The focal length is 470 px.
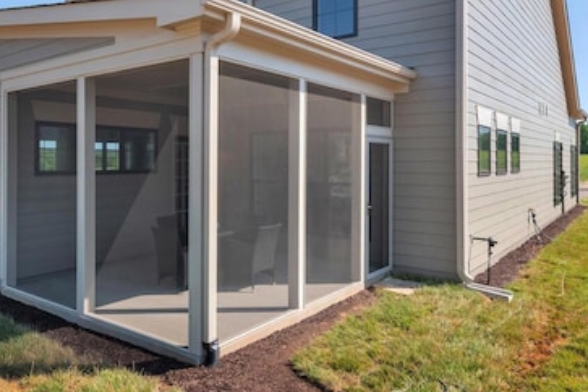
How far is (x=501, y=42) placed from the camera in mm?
8357

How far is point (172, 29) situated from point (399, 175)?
14.1 feet

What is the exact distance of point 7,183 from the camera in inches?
227

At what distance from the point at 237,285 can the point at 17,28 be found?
4152 mm

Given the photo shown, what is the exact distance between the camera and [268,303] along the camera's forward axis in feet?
17.7

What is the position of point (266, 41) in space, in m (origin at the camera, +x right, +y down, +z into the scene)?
(-0.26, -1.44, 4.26)

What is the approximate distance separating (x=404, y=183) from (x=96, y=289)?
4482 mm

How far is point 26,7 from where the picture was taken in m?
4.94

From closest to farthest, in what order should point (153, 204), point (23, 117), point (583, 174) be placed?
point (23, 117)
point (153, 204)
point (583, 174)

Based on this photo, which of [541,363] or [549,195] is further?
[549,195]

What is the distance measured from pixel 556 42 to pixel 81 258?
13.5 meters

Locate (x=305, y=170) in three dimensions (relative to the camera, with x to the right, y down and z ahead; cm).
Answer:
(10, -29, 514)

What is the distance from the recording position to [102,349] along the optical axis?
437 cm

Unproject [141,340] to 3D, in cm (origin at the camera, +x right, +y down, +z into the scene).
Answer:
(-143, 133, 443)

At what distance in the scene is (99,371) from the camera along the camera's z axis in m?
3.88

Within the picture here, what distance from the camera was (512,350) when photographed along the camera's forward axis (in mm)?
4717

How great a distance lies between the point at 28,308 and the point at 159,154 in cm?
316

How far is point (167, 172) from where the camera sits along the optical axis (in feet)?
24.7

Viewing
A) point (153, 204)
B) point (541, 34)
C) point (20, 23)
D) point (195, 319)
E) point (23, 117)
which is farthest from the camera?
point (541, 34)

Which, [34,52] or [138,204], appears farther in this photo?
[138,204]

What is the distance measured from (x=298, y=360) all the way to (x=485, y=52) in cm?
569

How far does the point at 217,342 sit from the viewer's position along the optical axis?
13.7 ft

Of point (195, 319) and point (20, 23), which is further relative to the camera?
point (20, 23)
